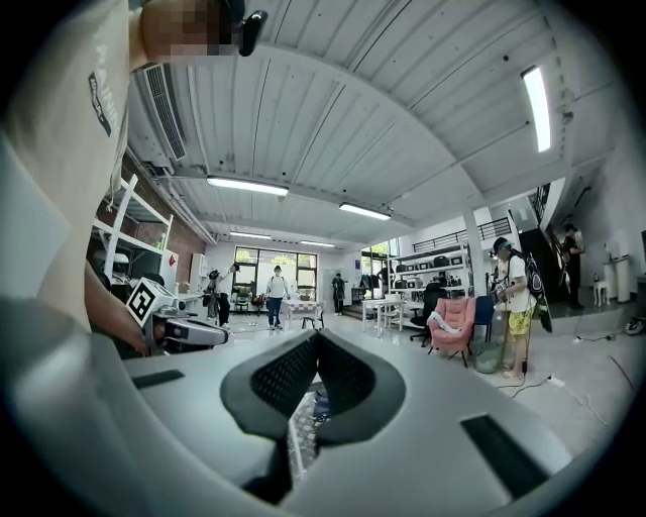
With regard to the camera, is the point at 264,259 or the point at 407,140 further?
the point at 264,259

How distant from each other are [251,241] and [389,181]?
4.50 m

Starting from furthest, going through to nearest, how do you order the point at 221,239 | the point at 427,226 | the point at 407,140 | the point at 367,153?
the point at 221,239 > the point at 427,226 > the point at 367,153 > the point at 407,140

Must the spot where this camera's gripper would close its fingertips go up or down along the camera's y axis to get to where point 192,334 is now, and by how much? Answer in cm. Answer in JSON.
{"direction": "down", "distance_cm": 7.0}

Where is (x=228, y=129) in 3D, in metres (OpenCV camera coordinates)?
(-1.184, -1.585, 1.385)

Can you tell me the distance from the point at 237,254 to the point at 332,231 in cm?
337.2

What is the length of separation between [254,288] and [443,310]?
5289 mm

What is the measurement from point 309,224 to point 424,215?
3.18 m

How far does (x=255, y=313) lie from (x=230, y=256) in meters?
2.20

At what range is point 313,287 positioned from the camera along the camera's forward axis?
16.499 feet

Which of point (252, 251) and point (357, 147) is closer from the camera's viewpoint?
point (357, 147)

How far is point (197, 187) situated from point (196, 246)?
246.8cm

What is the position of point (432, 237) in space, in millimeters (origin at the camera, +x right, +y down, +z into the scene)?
(5825, -1004, 7101)

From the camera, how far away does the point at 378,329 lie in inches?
118.49

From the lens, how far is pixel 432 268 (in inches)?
117.36

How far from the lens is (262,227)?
4122 millimetres

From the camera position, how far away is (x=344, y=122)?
1.42m

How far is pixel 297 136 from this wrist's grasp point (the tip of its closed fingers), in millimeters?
2213

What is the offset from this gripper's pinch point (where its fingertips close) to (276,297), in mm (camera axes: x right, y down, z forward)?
(-1116, 914, 3346)

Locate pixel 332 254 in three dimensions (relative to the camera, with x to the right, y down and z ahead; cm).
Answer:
(31.3, -5.5, 521.8)

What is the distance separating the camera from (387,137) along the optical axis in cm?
156.3

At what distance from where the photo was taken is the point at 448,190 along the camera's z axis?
7.762 feet

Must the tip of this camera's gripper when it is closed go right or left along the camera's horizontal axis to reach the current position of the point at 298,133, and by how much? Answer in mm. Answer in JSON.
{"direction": "left", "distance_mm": 306}

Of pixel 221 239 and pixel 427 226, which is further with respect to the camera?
pixel 221 239

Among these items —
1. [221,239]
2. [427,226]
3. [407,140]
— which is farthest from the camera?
[221,239]

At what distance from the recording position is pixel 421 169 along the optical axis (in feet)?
6.55

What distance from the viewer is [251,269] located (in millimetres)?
5053
